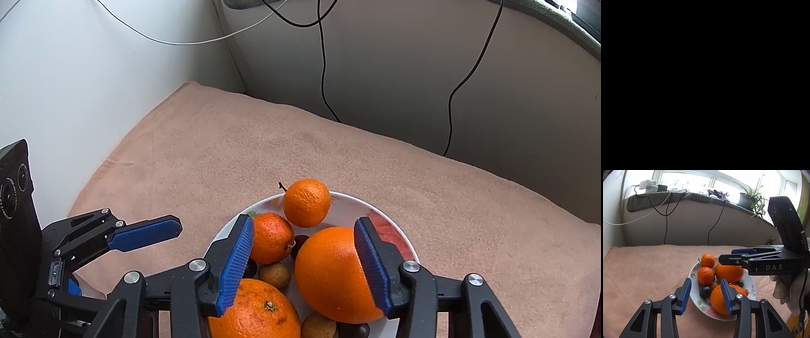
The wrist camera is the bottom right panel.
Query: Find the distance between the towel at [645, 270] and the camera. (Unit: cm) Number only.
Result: 18.8
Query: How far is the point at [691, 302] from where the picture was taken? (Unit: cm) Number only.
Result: 16.3
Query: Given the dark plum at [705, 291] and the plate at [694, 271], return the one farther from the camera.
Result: plate
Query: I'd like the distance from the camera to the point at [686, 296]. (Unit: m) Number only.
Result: 0.082
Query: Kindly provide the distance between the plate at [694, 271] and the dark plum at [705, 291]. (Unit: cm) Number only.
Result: 5.7
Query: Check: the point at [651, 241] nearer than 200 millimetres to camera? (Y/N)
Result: N.
